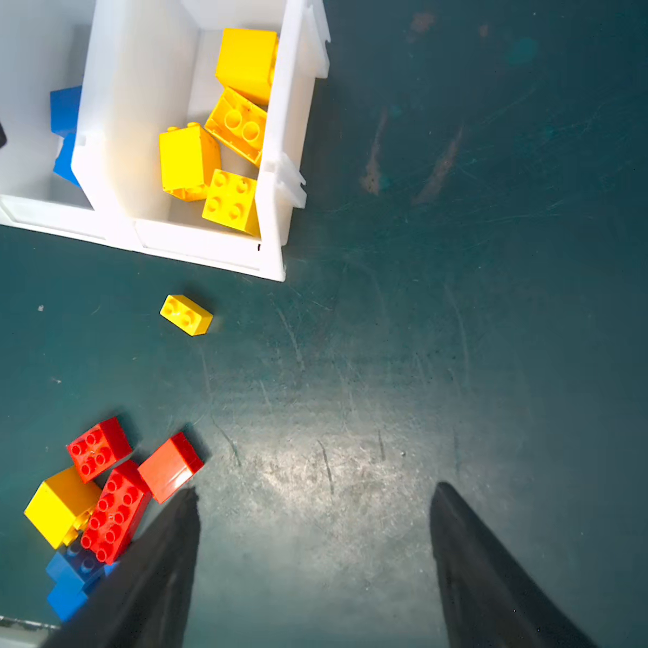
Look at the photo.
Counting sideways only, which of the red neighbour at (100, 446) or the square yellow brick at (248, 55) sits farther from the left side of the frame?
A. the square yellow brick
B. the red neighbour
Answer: A
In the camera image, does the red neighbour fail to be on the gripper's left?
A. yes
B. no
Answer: B
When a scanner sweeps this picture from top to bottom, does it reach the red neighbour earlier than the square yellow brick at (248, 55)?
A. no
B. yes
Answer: A
